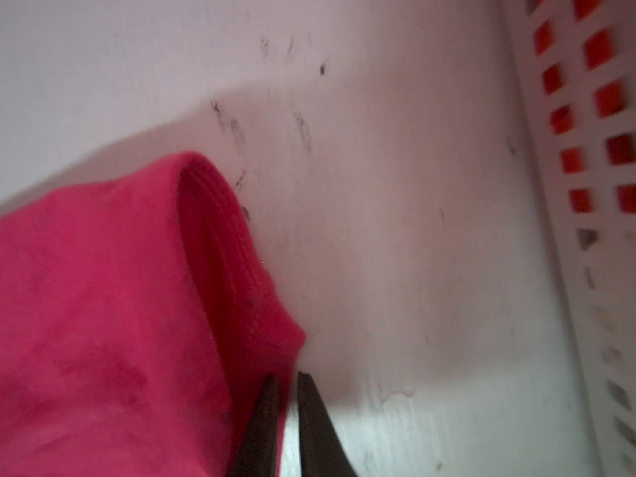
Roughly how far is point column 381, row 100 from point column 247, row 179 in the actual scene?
~5.5cm.
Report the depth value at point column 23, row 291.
~7.8cm.
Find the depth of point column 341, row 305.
~9.9cm.
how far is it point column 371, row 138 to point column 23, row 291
~12.8cm.
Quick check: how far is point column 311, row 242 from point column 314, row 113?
~4.3cm.
